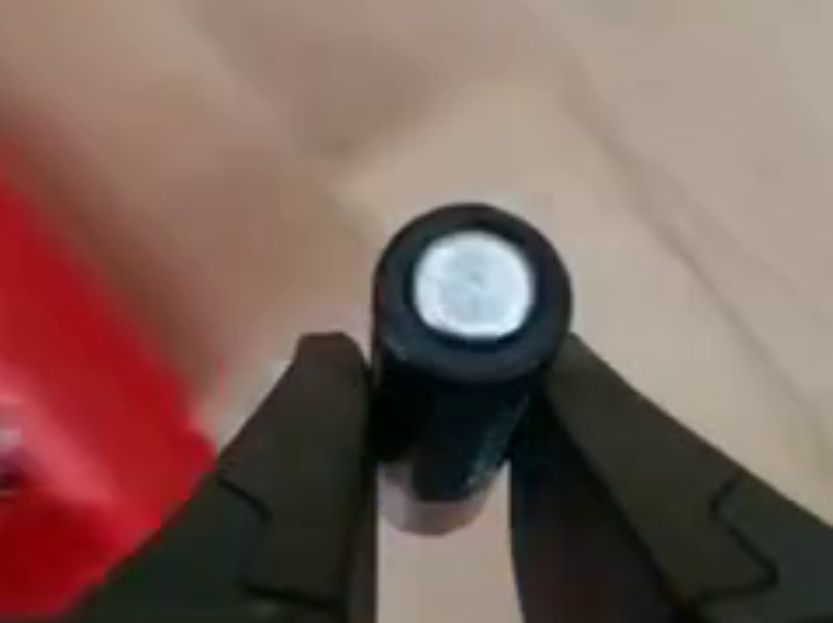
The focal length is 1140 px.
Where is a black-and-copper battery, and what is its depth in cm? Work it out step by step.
Location: (474, 278)
Edge pixels: (374, 362), (545, 373)
Span in the image = √((545 - 374)² + (373 - 362)²) = 171 px
Real span ≈ 1.3 cm
Depth = focal length × real span / span in the image = 1140 × 1.3 / 171 = 8.7 cm
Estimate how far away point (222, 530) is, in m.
0.067
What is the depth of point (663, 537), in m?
0.068
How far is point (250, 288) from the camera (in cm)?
23.0
